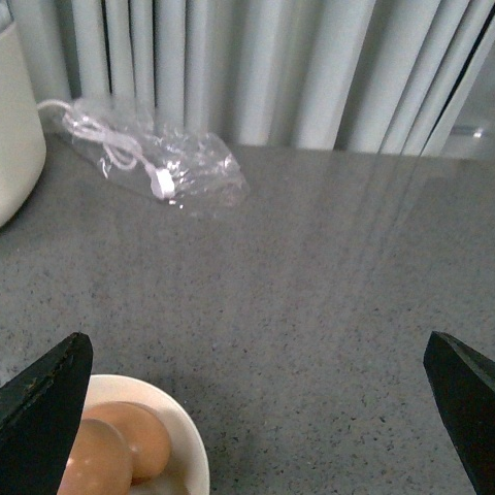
the white bowl seen at [186, 474] offset from fingertips along pointing direction: 54 mm
jaw alignment to the egg seen at [141, 428]: Left by 50 mm; down by 127 mm
fingertip aim correction toward the white bowl seen at [186, 474]: Left by 25 mm; down by 143 mm
depth reading for the egg seen at [141, 428]: 225 mm
